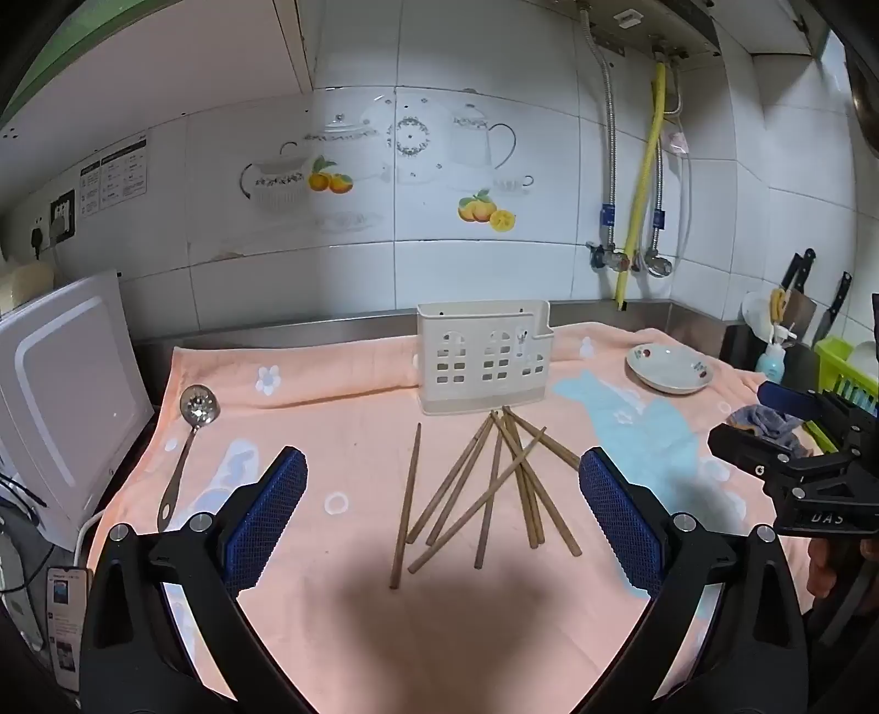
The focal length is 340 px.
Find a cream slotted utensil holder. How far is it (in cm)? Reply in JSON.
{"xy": [483, 357], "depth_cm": 44.1}
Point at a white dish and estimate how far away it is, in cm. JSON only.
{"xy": [670, 368], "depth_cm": 56.4}
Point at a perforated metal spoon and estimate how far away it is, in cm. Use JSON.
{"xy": [190, 440], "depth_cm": 36.7}
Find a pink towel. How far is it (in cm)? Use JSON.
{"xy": [352, 621], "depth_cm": 19.0}
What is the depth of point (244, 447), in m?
0.37
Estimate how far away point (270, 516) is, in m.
0.08
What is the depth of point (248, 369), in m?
0.45
